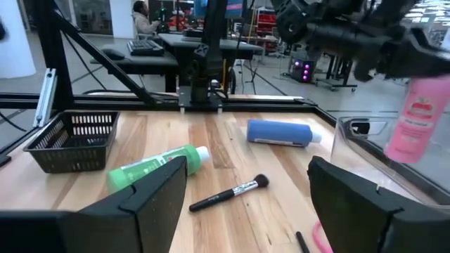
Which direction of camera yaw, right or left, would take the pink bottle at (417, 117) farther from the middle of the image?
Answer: Left.
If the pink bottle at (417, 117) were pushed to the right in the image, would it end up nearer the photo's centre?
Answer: No.
